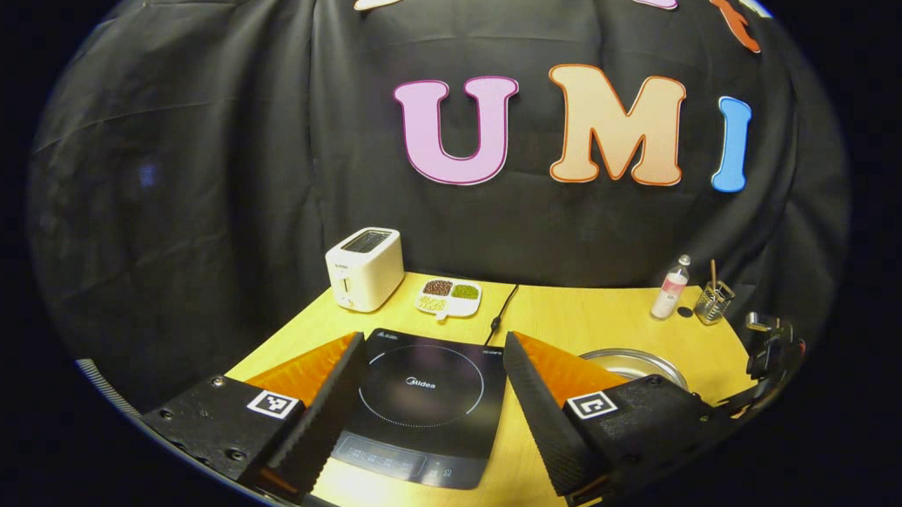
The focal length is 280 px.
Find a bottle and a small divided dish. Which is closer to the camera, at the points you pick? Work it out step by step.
Bottle: at (663, 304), depth ≈ 45.6 cm
Small divided dish: at (449, 298), depth ≈ 63.5 cm
Compare the depths: 45.6 < 63.5
Closer: bottle
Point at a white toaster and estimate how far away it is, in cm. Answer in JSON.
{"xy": [364, 259], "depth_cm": 54.7}
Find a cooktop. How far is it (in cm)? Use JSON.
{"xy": [422, 426], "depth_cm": 26.9}
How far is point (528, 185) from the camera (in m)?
0.599
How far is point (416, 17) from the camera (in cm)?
51.0
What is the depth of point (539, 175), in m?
0.584
